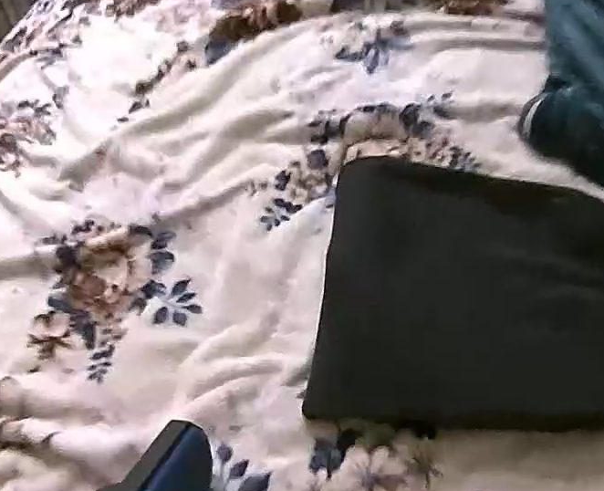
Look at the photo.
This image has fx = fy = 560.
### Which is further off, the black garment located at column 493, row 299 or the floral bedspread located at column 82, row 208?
floral bedspread

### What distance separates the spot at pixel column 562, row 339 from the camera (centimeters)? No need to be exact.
39

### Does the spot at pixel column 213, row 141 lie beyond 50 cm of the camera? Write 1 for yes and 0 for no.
1

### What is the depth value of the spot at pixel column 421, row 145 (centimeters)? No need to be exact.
56

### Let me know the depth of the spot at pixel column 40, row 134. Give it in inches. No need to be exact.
27

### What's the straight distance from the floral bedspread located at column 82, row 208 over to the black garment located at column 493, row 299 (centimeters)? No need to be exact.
44

